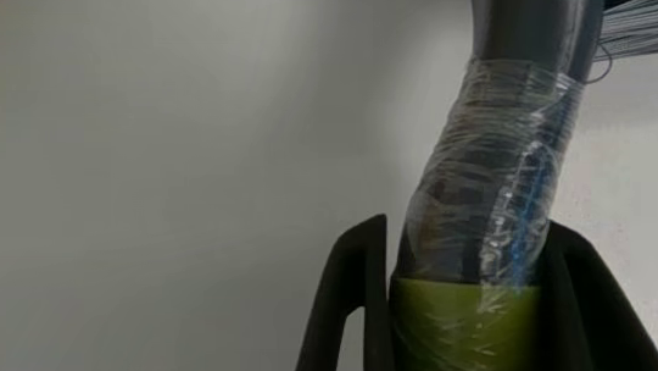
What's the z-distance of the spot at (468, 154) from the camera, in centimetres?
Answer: The depth of the spot at (468, 154) is 10 cm.
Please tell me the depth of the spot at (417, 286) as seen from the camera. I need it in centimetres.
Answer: The spot at (417, 286) has a depth from the camera of 10 cm.
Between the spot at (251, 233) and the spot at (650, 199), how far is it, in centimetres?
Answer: The real-world distance between the spot at (650, 199) and the spot at (251, 233) is approximately 9 cm.
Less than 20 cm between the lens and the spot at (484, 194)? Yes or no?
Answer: yes
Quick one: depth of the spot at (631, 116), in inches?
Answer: The distance from the camera to the spot at (631, 116) is 7 in.
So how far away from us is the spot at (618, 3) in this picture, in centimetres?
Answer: Along the camera's viewing axis, the spot at (618, 3) is 12 cm out.
